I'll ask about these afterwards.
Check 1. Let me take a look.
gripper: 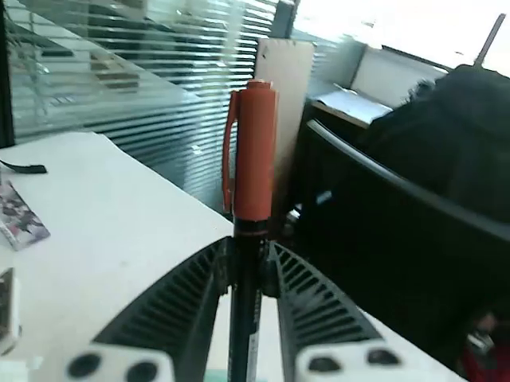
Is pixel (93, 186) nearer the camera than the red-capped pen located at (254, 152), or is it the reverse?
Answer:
red-capped pen located at (254, 152)
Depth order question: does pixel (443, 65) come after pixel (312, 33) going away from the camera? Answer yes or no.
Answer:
Yes
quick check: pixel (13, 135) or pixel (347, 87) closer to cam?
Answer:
pixel (13, 135)
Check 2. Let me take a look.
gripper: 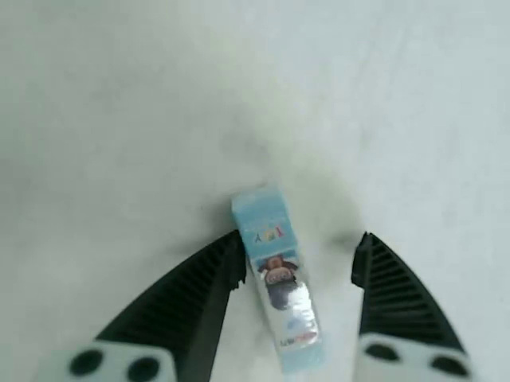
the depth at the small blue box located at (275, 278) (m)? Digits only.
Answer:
0.119
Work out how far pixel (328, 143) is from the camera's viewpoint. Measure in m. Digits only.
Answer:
0.127
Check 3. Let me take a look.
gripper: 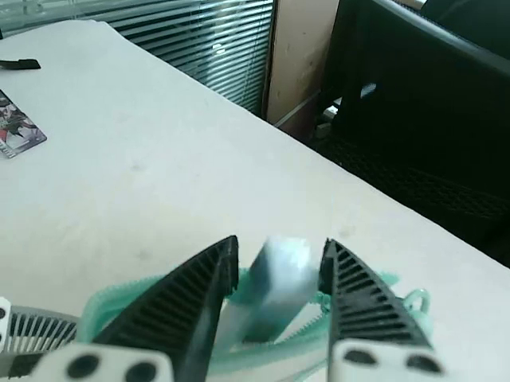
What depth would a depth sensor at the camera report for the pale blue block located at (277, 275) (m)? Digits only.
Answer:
0.125
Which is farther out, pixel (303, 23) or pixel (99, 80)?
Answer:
pixel (303, 23)
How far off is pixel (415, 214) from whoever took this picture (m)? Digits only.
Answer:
0.427
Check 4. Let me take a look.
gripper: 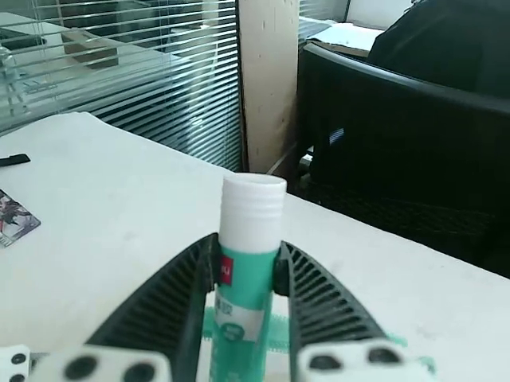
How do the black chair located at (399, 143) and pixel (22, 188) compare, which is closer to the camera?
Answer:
pixel (22, 188)
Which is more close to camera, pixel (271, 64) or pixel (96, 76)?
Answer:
pixel (96, 76)
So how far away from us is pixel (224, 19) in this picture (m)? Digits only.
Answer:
1.093
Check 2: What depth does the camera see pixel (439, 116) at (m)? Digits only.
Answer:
0.129
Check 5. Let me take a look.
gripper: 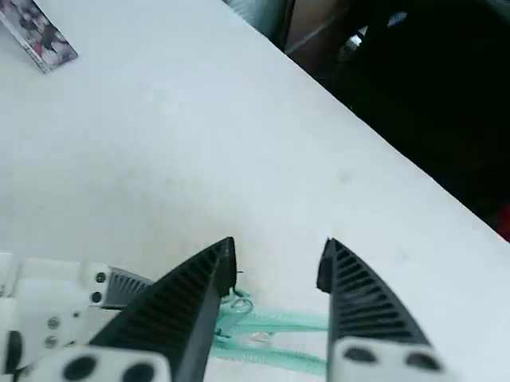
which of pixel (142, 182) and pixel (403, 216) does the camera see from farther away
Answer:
pixel (403, 216)
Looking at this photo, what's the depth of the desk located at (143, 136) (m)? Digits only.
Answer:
0.417
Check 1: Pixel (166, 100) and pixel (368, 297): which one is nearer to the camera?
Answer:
pixel (368, 297)
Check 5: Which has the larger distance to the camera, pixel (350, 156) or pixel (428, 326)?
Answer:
pixel (350, 156)
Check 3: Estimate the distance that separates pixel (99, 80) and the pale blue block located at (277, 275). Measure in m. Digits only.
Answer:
0.489
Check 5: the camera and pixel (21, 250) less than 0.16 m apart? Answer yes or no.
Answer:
No
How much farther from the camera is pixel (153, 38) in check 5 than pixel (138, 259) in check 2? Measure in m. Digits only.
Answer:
0.359
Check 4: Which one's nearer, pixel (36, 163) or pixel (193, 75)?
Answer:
pixel (36, 163)
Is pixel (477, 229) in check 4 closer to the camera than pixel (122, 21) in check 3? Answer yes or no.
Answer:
Yes
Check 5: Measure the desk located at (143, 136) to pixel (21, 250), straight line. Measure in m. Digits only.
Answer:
0.168
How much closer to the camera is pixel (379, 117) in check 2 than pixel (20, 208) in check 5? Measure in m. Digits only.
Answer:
0.222
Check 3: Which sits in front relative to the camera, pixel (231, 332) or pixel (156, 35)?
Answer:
pixel (231, 332)
